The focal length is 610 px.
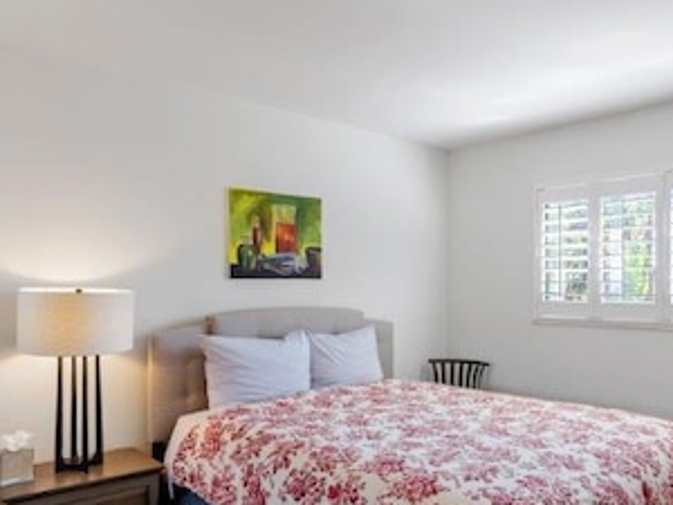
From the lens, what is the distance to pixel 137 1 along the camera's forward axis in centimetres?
257

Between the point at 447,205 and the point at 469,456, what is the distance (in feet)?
9.56

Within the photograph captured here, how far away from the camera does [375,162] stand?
14.4 ft

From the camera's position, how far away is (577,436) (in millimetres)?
2328

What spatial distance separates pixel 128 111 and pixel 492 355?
2.82 meters

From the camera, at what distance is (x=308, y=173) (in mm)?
4068

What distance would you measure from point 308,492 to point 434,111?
247 centimetres

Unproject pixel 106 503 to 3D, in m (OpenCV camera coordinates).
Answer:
(-0.97, 1.10, 2.78)

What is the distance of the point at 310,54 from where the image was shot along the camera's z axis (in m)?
3.00

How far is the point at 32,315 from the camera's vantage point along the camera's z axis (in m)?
2.80

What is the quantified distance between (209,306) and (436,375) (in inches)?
72.1

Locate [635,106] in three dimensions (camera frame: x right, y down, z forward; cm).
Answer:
(180, -87, 342)

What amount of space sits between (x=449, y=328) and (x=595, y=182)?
1678 millimetres

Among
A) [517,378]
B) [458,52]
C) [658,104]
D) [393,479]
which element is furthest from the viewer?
[517,378]

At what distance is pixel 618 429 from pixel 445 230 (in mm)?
2598

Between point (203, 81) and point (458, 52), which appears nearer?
point (458, 52)

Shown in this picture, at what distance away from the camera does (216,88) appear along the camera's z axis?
3.61 m

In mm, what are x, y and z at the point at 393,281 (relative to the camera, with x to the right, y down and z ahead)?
(452, 222, 4448)

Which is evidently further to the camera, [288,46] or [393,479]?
[288,46]

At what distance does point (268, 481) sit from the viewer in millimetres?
2403

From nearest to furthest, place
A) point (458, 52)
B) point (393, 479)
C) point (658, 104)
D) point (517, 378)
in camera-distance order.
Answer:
point (393, 479) → point (458, 52) → point (658, 104) → point (517, 378)

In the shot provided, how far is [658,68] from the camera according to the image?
2832 millimetres

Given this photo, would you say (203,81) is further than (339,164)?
No
